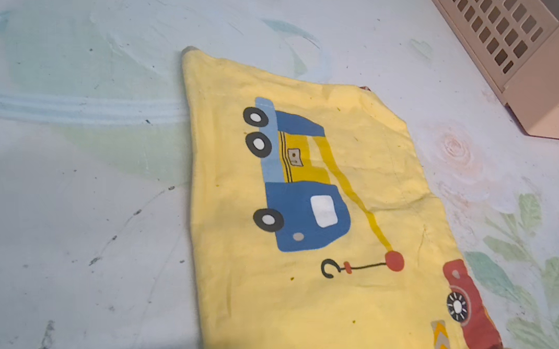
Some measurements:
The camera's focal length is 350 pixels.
**If I'm looking through this camera, how far away is the surface at [15, 123]?**
The surface at [15, 123] sits about 19.8cm away.

**Which of the surface at [41, 337] and the surface at [492, 224] is the camera farther from?**
The surface at [492, 224] is further.

**Tell me which of the surface at [452, 13] and the surface at [84, 115] is more distant from the lens.**
Probably the surface at [452, 13].

**the surface at [49, 154] vs the surface at [315, 94], which is further away**
The farther one is the surface at [315, 94].

